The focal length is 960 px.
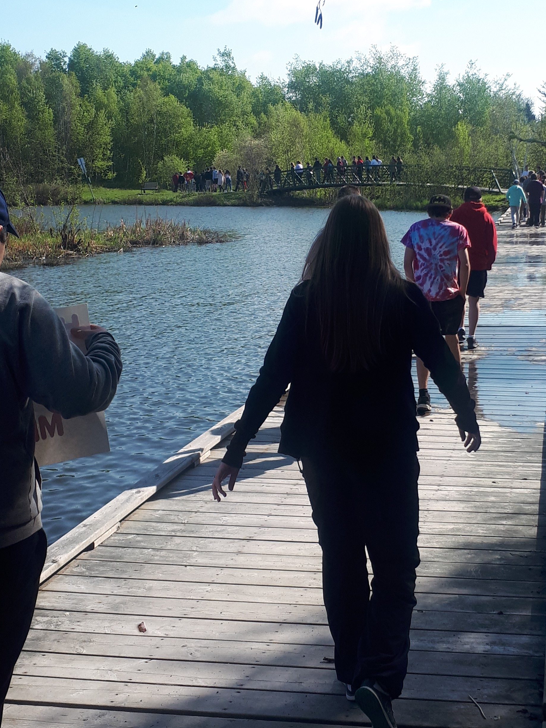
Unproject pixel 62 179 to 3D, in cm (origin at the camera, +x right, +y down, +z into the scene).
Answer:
(-1196, -1063, 5585)

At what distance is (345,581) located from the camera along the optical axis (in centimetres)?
340

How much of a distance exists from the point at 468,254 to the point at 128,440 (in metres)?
4.34

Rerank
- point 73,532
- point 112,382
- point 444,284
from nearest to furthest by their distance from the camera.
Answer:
point 112,382, point 73,532, point 444,284

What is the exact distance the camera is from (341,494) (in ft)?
10.7

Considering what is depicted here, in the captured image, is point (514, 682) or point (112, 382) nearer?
point (112, 382)

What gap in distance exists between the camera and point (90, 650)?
424 centimetres

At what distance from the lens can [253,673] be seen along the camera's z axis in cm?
396

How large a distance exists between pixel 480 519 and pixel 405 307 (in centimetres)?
300

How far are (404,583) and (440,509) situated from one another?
291cm

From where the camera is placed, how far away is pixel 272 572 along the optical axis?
509cm

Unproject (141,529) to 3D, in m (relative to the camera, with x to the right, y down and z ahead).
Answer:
(-0.77, 0.97, 5.86)

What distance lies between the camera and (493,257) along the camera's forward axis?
34.0ft

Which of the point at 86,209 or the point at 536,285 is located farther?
the point at 86,209

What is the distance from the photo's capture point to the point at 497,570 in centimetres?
496

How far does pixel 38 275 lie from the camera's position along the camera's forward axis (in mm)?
27500

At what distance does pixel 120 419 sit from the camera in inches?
467

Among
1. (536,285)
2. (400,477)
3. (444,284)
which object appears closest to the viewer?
(400,477)

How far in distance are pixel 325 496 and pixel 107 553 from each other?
2.48 m

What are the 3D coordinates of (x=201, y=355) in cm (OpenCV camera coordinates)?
(-113, -15, 1556)

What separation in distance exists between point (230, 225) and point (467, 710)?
150 feet

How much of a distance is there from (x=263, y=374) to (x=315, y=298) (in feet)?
1.11

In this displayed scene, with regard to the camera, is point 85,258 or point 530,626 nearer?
point 530,626
